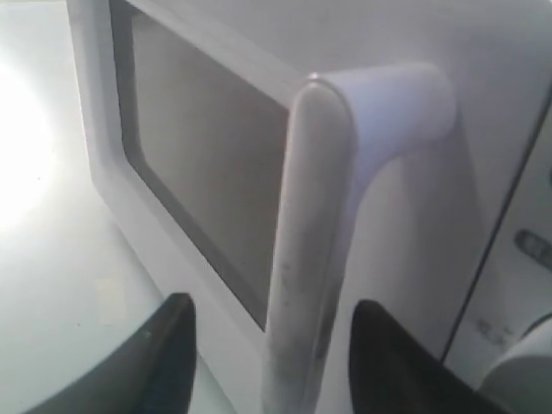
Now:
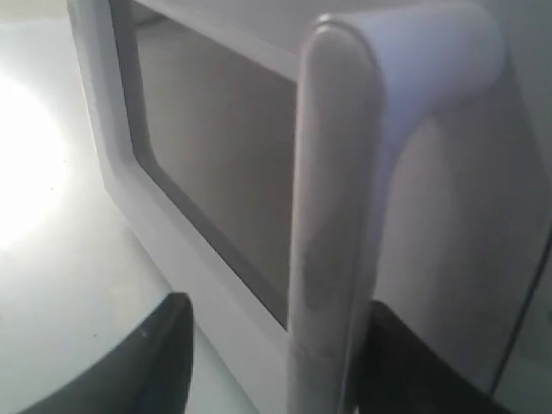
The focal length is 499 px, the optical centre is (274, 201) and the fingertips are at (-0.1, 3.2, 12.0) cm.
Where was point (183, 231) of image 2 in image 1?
[168, 230]
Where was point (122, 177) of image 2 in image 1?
[110, 173]
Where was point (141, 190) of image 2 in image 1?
[129, 187]
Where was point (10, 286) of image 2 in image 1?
out of view
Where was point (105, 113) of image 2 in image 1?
[99, 109]
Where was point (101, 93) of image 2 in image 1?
[97, 90]
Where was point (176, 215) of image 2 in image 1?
[161, 214]
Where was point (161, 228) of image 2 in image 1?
[147, 226]
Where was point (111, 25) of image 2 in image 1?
[111, 26]
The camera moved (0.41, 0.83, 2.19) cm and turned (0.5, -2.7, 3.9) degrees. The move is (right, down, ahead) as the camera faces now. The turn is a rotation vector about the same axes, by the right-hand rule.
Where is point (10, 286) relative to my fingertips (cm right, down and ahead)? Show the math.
Same point in image 1: out of view, so can't triangulate
Estimated depth ≈ 32.7 cm
Right of the camera ≈ -17.1 cm
Down from the camera ≈ 5.5 cm
Offset = (right, down, depth) - fingertips = (-17.1, 5.5, 32.7) - (-0.1, 3.2, 12.0) = (-17.0, 2.3, 20.7) cm
If I closed now, would that point be between the fingertips? no
